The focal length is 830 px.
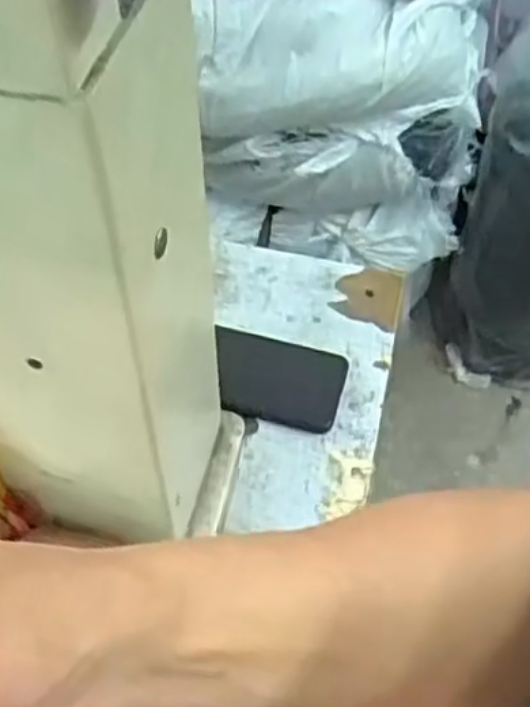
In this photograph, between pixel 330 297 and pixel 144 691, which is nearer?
pixel 144 691

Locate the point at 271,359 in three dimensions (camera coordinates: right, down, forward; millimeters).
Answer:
(6, 6, 802)

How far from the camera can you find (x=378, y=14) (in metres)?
1.142

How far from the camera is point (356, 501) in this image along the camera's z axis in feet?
2.386

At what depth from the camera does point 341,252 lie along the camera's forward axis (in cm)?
146.5

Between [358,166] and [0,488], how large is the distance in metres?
0.866

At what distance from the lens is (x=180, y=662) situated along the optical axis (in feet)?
0.874

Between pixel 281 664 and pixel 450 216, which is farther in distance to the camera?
pixel 450 216

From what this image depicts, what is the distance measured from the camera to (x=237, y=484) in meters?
0.733

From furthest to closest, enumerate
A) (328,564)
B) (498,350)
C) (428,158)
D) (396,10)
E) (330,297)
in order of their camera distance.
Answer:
(498,350)
(428,158)
(396,10)
(330,297)
(328,564)

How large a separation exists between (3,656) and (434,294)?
1.446 meters

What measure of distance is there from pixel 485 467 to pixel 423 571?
4.107 feet

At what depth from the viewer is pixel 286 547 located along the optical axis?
1.008 feet

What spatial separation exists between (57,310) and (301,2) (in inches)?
35.15

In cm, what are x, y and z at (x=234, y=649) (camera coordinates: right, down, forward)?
(-1.0, 10.0, 27.9)

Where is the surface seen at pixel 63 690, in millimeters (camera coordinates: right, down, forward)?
(-58, 96, 234)

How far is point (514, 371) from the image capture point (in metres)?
1.663

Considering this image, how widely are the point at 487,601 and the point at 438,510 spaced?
0.042 meters

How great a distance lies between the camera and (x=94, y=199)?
0.372 m

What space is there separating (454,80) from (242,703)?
110.7 cm

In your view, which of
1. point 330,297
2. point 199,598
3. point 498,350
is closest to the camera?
point 199,598

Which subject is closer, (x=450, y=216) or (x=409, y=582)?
(x=409, y=582)

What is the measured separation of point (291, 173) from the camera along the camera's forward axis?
1381 millimetres
